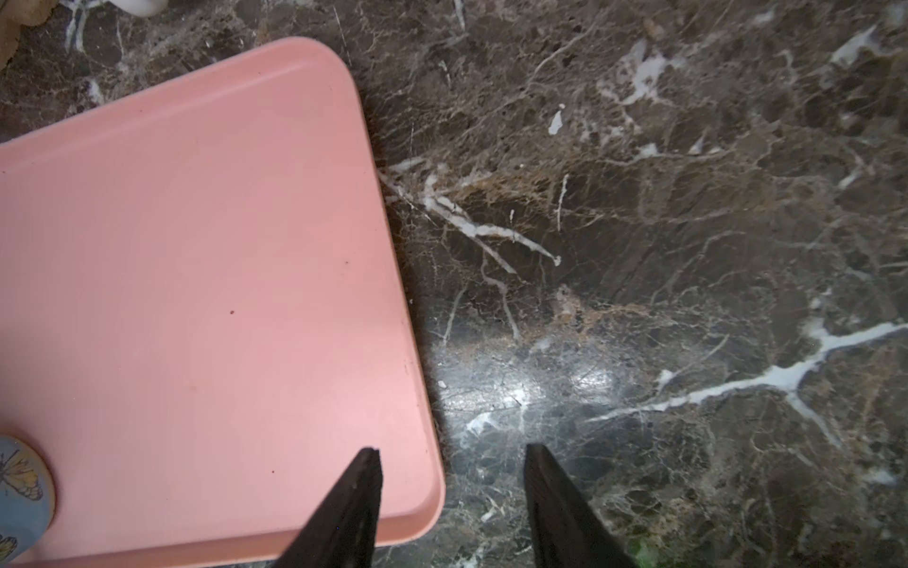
Distance from the fingertips to the pink tray seen at (209, 359): 188 mm.
